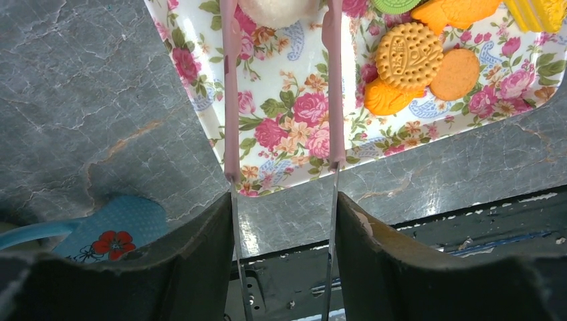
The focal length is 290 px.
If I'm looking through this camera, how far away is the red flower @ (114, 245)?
0.19 m
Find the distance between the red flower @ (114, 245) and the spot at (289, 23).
0.19 m
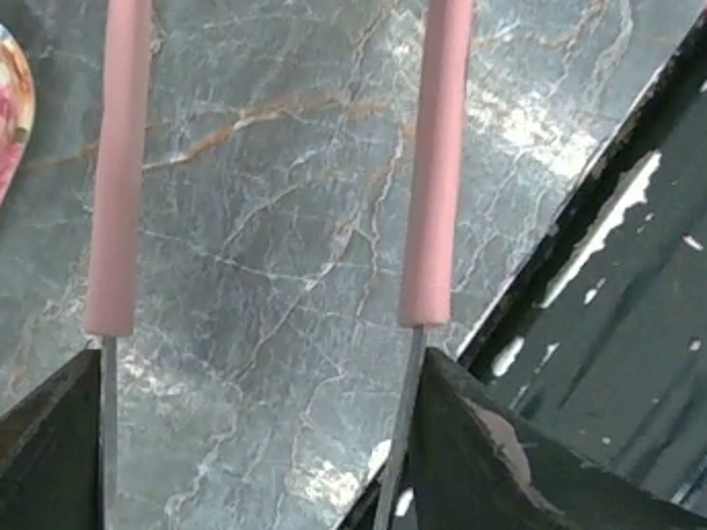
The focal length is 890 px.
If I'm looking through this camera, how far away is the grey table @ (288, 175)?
0.22 m
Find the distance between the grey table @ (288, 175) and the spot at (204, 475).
0.08 m
